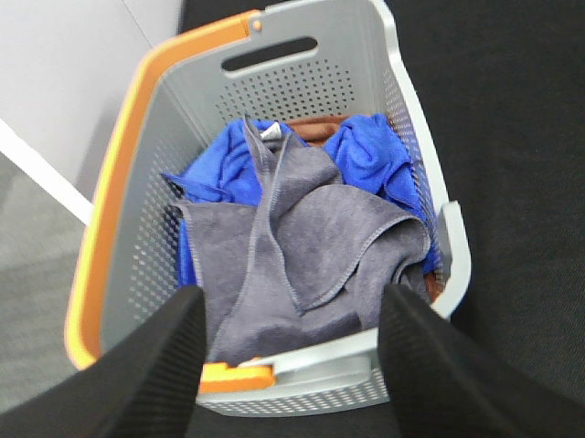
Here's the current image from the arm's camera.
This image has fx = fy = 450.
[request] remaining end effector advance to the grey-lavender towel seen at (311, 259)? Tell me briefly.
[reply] 24.0 centimeters from the fingertips.
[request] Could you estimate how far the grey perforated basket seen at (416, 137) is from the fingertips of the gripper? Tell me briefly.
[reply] 27.5 centimeters, roughly.
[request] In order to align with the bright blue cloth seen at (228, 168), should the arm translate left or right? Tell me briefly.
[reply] Left, as far as I can tell.
